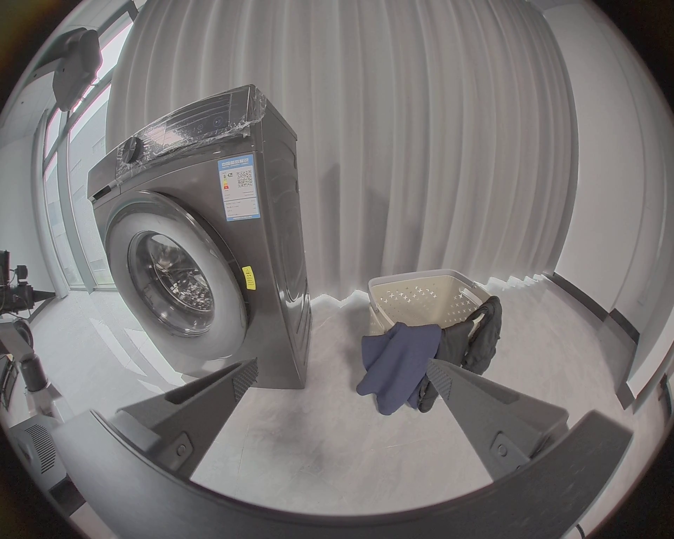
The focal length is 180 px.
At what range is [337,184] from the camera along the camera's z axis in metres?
0.767

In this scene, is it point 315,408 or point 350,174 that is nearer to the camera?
point 315,408

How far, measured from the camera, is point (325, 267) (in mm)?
1020

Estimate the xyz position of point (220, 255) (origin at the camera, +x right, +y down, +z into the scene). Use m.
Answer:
(-0.211, -0.026, 0.298)

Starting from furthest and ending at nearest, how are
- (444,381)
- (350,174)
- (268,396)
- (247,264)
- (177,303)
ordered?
(350,174) > (268,396) > (177,303) > (247,264) > (444,381)

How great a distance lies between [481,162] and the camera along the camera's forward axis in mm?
732

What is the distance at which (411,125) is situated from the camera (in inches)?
27.01

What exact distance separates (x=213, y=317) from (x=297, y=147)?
28.73 inches

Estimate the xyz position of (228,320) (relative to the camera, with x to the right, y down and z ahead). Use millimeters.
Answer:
(-243, 114, 363)

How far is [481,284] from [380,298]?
0.998 meters

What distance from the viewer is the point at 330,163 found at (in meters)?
0.751

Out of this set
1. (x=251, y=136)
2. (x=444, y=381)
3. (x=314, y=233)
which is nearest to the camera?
(x=444, y=381)

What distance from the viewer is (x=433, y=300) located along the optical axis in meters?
0.689

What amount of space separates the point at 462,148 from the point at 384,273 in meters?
0.771

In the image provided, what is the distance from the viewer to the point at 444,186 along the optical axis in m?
0.816

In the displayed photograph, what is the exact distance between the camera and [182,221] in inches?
10.56

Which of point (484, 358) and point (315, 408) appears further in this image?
point (315, 408)

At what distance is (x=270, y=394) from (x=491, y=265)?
4.801ft

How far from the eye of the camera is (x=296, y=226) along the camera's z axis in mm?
581

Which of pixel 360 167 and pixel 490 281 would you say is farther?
pixel 490 281

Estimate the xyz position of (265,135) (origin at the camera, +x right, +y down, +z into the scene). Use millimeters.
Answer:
(-130, -243, 274)

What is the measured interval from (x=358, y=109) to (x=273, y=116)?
1.916ft

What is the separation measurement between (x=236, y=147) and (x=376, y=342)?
504 mm
